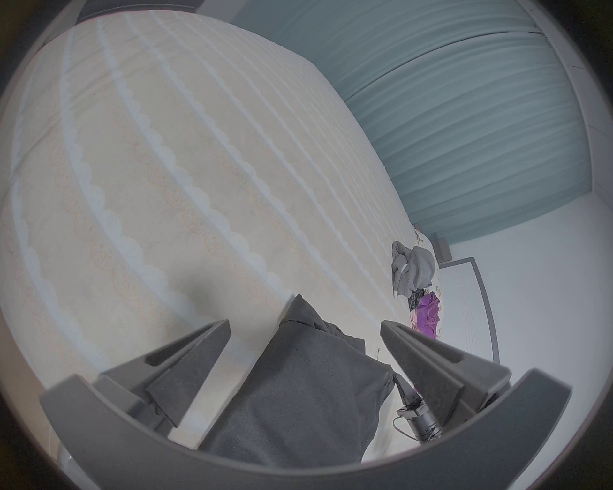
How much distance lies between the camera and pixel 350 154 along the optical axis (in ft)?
1.645

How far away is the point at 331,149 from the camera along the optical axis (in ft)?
1.294

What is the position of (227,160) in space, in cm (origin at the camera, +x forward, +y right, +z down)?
(17.0, -9.2, -9.9)

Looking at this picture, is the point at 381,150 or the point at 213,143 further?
the point at 381,150

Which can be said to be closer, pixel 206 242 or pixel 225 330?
pixel 225 330

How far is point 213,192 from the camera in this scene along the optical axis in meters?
0.151

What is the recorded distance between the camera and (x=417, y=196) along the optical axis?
132.8 cm

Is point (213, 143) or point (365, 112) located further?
point (365, 112)

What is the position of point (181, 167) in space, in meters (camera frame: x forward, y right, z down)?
(0.130, -0.122, -0.077)

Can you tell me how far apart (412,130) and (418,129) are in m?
0.046

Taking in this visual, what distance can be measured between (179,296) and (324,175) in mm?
312

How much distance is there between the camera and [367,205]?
467mm

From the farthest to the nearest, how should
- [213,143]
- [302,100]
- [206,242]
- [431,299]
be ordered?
[431,299], [302,100], [213,143], [206,242]

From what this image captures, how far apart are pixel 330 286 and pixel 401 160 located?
147.0 cm

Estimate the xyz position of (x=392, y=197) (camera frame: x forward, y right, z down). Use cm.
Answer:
(85.0, 48.6, -26.9)

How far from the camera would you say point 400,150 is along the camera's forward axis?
1160mm

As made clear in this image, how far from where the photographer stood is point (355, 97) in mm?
1036

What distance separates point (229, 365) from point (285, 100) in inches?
18.93

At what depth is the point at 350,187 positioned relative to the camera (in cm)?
40.1

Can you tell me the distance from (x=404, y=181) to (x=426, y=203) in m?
0.302

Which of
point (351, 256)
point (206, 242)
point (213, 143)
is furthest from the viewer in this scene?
point (351, 256)

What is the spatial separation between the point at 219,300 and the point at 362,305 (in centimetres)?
25.6

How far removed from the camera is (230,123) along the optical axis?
18.3 cm
